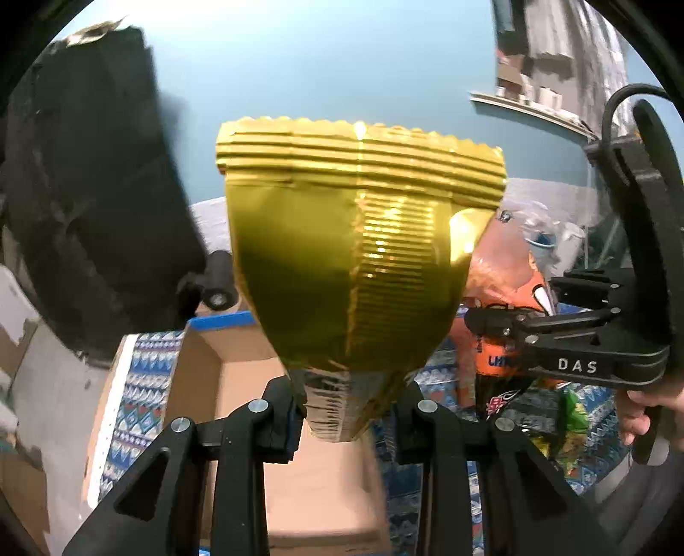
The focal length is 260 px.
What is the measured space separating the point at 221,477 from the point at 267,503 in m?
0.295

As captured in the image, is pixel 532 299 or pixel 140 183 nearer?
pixel 532 299

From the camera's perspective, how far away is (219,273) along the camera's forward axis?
0.846m

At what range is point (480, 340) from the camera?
6.02 inches

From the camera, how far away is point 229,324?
34.7cm

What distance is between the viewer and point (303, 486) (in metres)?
0.256

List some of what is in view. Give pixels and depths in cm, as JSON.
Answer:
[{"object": "gold bag", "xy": [354, 265], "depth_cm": 4.5}, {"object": "cardboard box", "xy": [222, 377], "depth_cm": 38.1}]

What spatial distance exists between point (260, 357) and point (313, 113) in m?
0.679

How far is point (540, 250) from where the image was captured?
29.18 inches

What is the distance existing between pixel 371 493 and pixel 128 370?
0.487m

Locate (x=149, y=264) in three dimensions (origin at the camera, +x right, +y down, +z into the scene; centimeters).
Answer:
(-53.3, -6.9, 59.3)

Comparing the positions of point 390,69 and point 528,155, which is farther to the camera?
point 528,155

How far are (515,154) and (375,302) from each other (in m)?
1.089

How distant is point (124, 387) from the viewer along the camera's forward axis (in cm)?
35.2

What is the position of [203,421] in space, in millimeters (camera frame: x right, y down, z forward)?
(-191, 185, 298)

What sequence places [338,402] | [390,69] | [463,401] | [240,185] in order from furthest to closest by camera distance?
[390,69], [463,401], [338,402], [240,185]

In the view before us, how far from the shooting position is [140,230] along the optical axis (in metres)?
0.546

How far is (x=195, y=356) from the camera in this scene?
325mm
